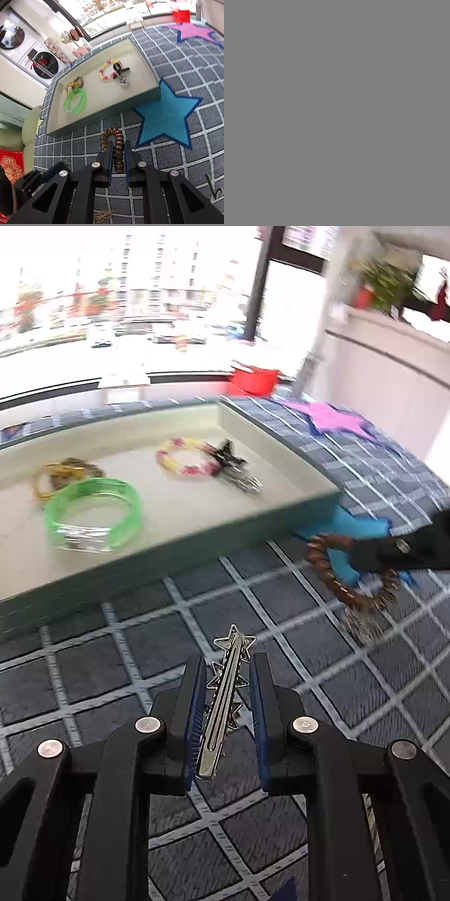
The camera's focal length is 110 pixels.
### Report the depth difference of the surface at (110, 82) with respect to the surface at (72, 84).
-6.1 cm

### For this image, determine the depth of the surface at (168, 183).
5.7 cm

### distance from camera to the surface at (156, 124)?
15.3 cm

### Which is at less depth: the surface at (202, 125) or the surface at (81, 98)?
the surface at (202, 125)

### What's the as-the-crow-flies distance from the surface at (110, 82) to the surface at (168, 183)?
22.1 cm

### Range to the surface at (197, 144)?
10.8 cm

